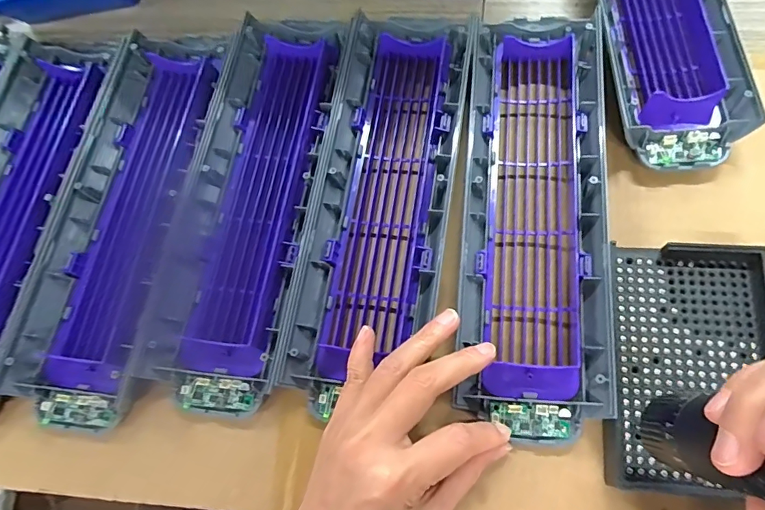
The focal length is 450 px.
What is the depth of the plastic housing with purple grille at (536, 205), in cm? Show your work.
Endpoints: (539, 18), (539, 443)
Physical size ≈ 26.7 cm
Apparent size = 443 − 18 = 425 px
Depth = focal length × physical size / apparent size = 450 × 26.7 / 425 = 28.3 cm
